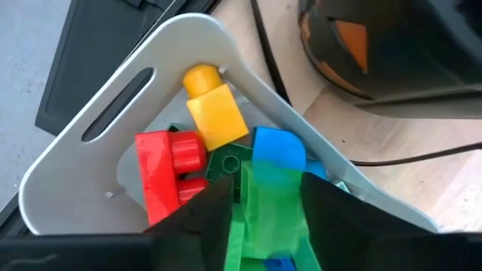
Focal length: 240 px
[request] What's the spacing between the jaw tips and the grey bin at (x=90, y=162)?
A: 0.018 meters B: 0.063 meters C: 0.116 meters D: 0.034 meters
[reply] C
